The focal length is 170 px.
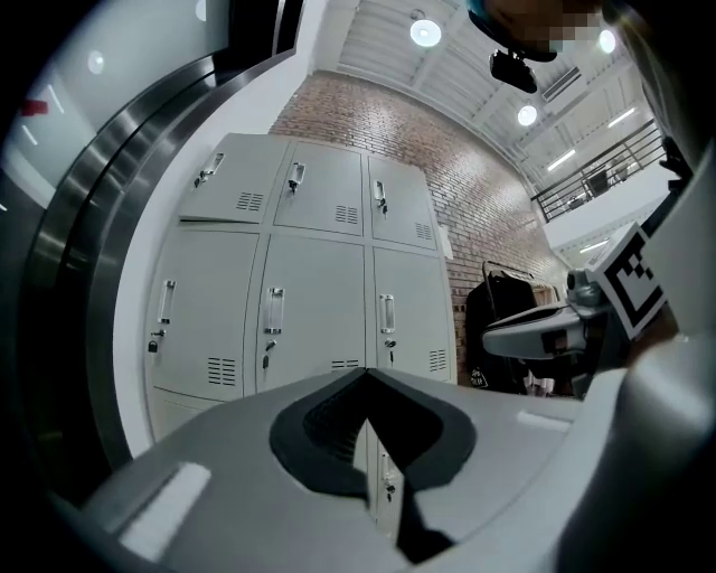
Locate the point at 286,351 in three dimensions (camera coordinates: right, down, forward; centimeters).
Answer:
(-16.4, 15.6, 35.2)

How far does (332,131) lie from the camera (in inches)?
48.38

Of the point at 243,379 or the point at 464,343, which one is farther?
the point at 464,343

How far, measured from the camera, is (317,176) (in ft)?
1.67

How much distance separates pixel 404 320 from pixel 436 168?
190.4 centimetres

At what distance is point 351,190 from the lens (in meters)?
0.54

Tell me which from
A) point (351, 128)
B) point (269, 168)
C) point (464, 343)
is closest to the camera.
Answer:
point (269, 168)

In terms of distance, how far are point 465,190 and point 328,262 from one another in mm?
2057

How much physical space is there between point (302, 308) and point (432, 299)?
0.39 m

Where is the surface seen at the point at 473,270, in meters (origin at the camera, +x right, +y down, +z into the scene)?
(0.982, -0.114, 1.279)

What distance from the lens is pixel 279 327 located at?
362 millimetres

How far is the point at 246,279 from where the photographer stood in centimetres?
36.4

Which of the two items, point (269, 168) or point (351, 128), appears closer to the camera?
point (269, 168)

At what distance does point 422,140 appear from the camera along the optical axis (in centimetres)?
168.5

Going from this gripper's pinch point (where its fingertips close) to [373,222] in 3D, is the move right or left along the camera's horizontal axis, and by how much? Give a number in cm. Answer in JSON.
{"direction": "right", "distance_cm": 3.8}

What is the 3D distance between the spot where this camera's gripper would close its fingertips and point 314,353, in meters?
0.30

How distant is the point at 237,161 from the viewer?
41.9cm

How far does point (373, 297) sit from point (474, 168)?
2955 mm

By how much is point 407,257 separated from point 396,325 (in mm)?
218

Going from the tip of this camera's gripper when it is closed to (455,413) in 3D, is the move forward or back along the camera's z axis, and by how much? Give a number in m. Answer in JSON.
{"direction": "back", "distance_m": 0.059}

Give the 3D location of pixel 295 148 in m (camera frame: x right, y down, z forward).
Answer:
(-0.238, -0.513, 0.515)

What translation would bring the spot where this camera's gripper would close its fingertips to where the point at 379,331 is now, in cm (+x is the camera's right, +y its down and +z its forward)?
(4.7, 7.4, 32.3)

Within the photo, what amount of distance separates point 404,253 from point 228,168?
647mm

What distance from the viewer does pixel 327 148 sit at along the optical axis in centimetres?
56.2

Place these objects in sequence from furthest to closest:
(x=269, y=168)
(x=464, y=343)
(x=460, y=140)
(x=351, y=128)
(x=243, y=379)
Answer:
(x=460, y=140) → (x=351, y=128) → (x=464, y=343) → (x=269, y=168) → (x=243, y=379)

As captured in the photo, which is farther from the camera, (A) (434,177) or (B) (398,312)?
(A) (434,177)

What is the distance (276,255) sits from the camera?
15.85 inches
